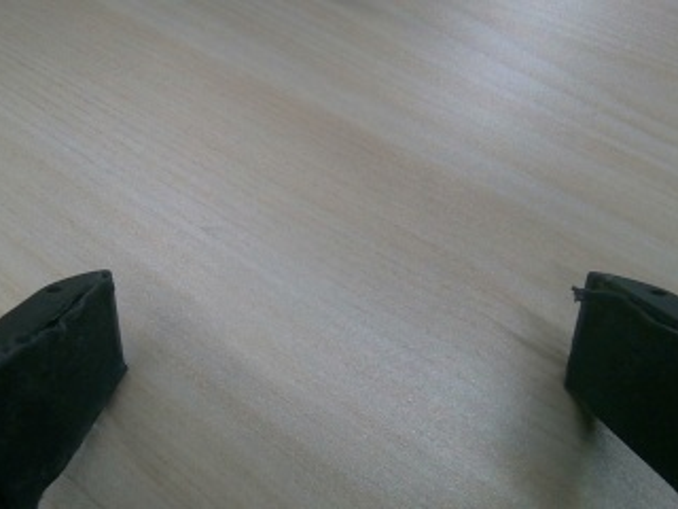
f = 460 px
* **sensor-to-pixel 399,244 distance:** 114 millimeters
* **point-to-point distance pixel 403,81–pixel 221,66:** 55 millimeters
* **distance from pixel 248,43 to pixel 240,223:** 65 millimeters
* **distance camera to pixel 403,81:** 138 millimeters
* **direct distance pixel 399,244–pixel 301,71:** 63 millimeters
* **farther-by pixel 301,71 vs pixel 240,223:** 25 millimeters
